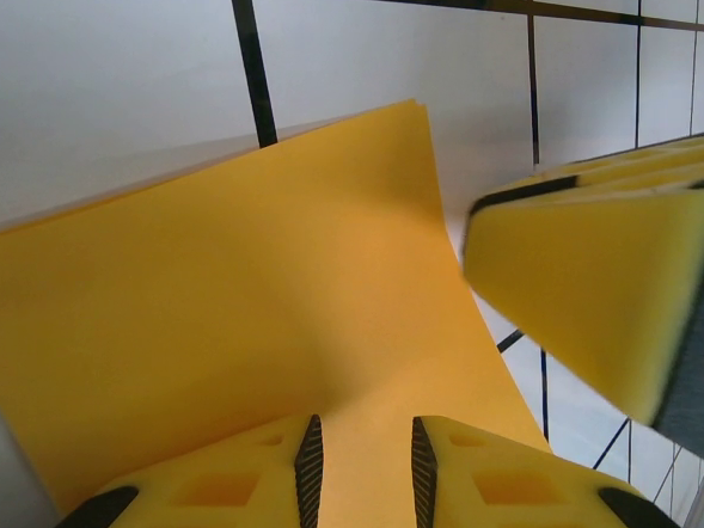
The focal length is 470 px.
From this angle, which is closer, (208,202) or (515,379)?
(208,202)

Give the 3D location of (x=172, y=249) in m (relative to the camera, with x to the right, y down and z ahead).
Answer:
(-0.028, -0.002, 0.074)

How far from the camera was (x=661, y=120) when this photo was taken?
0.238 meters

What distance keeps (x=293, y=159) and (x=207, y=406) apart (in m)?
0.047

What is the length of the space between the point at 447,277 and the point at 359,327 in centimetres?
3.3

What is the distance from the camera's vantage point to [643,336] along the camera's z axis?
0.066 m

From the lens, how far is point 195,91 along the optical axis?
74 millimetres

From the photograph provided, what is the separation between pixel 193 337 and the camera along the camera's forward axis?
0.078m

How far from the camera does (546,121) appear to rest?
0.505 feet

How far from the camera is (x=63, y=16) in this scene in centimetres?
6.2

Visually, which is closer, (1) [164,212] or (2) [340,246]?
(1) [164,212]

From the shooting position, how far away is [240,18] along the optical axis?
0.256ft

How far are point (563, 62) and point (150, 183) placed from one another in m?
0.145

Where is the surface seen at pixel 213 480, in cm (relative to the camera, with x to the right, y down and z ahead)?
(-2.1, 3.2, 7.0)

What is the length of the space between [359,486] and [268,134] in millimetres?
81

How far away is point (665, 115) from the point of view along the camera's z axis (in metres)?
0.242

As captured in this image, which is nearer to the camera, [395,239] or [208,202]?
[208,202]

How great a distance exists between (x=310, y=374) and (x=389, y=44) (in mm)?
72

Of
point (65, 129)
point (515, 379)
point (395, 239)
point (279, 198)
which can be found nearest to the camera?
point (65, 129)

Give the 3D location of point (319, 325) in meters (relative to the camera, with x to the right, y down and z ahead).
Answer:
(-0.007, 0.013, 0.097)

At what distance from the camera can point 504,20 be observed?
131 millimetres

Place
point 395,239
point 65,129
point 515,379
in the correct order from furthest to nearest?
point 515,379 > point 395,239 > point 65,129

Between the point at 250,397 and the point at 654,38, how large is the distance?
245 mm
